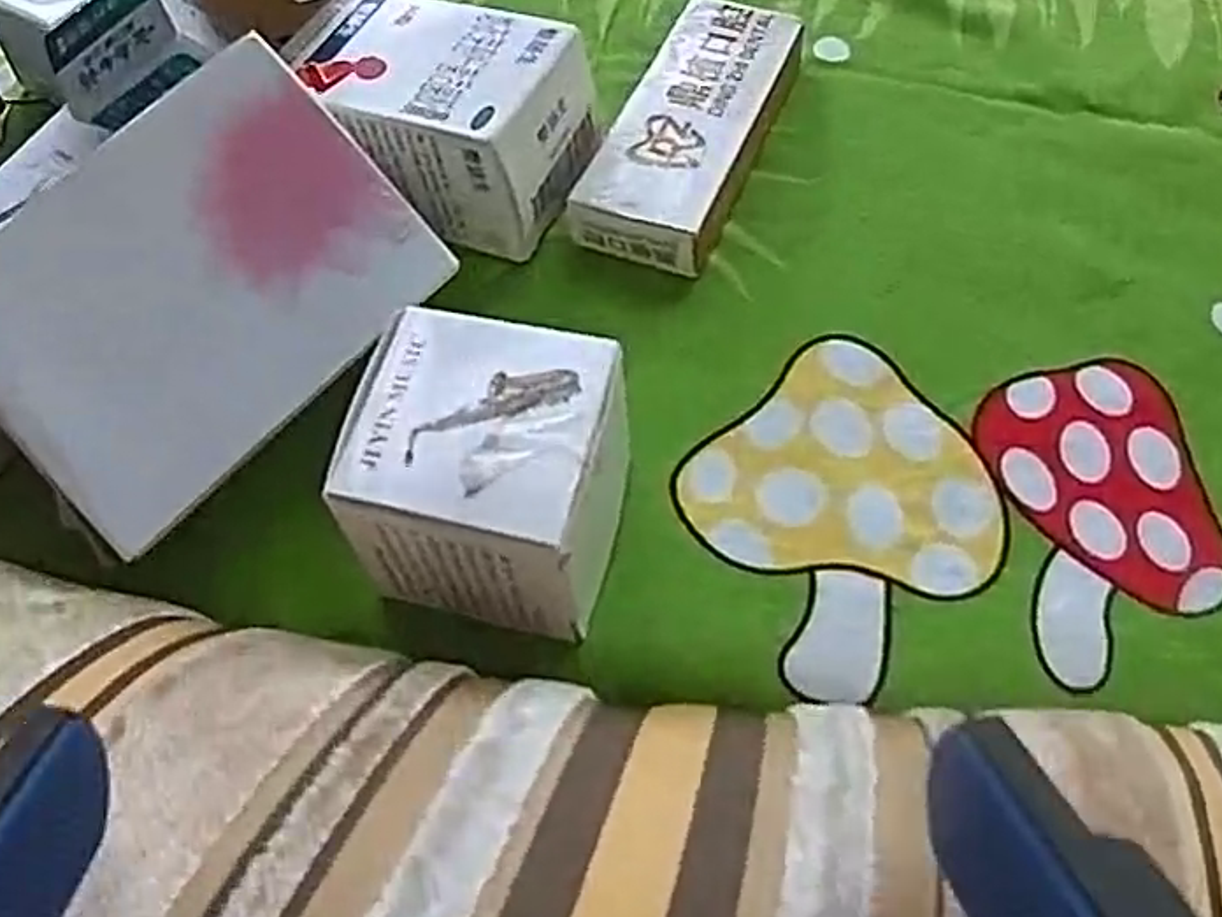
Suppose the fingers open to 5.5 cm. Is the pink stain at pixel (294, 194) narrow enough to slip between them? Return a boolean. true
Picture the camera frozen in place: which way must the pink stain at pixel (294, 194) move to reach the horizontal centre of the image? right
